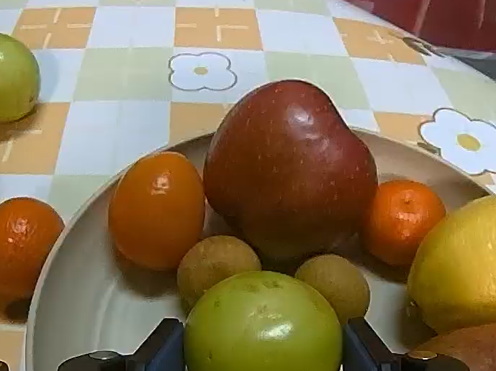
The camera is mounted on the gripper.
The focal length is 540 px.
**Question:** If this photo were placed immediately to the right of another photo, would the beige plate at [64, 300] be closer to the join than to this photo's outer edge?
**Answer:** yes

**Question:** Sweeping the mandarin at [18, 246] away from the smooth green fruit at [263, 346] means moving it which way in the image, left or right?
**Answer:** left

**Question:** Seen from behind a backlit sign showing this photo, does the mandarin at [18, 246] appear to the right or left of the apple?
**Answer:** right

**Question:** With y growing downward, would a filter keeping objects whose y is greater than the y of the mandarin at [18, 246] keep the apple?
**Answer:** no

